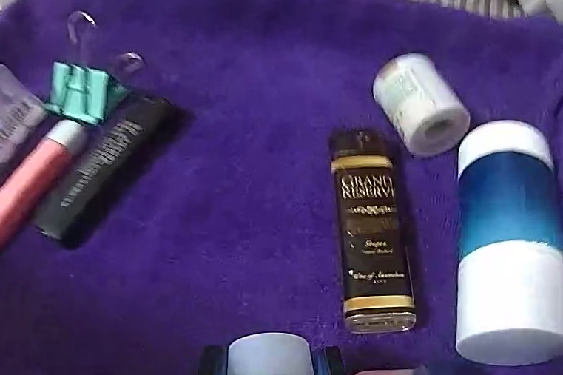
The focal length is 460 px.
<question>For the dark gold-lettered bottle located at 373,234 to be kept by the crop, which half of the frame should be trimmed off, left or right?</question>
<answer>left</answer>
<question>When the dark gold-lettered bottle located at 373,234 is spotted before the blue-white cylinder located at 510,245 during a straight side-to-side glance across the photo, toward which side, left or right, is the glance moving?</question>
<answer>right</answer>
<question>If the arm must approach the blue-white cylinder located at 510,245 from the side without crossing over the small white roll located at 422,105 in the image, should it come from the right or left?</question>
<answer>right</answer>
